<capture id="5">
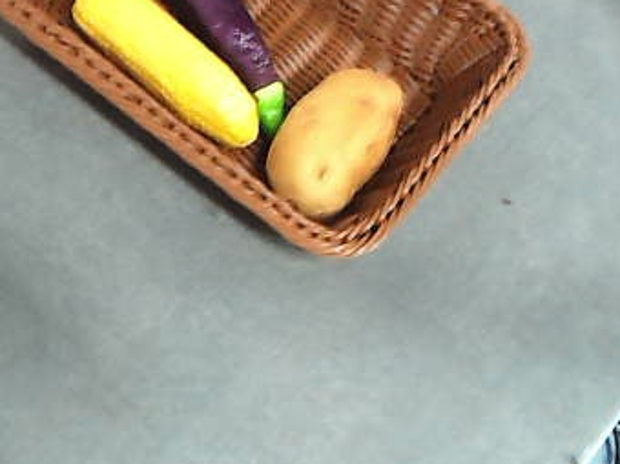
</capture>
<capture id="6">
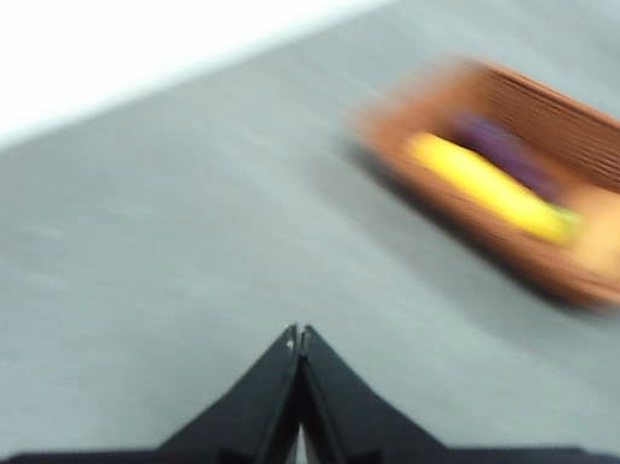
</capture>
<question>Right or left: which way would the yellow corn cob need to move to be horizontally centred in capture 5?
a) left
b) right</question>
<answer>b</answer>
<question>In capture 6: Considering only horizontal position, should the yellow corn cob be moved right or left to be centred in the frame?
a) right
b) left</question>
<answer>b</answer>
